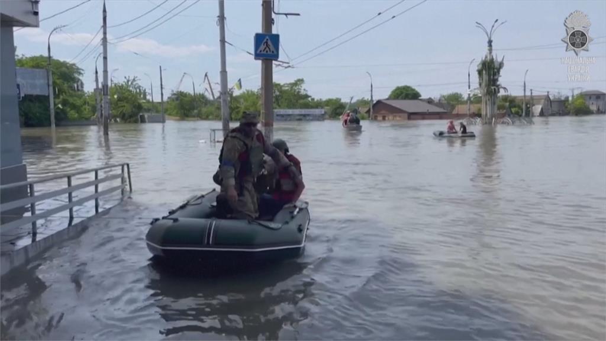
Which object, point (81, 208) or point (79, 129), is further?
point (79, 129)

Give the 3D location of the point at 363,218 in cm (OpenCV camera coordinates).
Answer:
(110, 87, 1184)

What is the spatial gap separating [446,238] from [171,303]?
4914 millimetres

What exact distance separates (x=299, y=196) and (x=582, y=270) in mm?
3809

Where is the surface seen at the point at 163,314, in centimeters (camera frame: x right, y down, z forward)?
(-136, 140, 632)

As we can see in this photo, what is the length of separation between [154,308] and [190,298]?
1.45 ft

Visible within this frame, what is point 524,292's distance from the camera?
7.22 metres

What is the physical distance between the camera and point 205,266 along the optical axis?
25.5ft

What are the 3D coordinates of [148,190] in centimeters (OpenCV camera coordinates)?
(-361, 48, 1529)

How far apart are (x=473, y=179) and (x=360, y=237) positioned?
882cm

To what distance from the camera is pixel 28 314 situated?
20.2 feet

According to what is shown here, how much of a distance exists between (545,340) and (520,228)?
17.4ft

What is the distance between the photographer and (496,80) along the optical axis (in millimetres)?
74250

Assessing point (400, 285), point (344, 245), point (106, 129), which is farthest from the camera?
point (106, 129)

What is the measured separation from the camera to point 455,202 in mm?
13656

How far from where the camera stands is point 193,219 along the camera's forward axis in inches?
298

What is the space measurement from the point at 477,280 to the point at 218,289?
302 cm

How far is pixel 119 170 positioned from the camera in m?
19.3

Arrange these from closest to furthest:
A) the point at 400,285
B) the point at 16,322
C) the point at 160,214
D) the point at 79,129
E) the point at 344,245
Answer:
1. the point at 16,322
2. the point at 400,285
3. the point at 344,245
4. the point at 160,214
5. the point at 79,129

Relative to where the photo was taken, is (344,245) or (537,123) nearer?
(344,245)

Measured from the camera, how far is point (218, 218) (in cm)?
821

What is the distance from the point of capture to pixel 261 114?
1244cm

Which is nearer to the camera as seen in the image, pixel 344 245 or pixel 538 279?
pixel 538 279
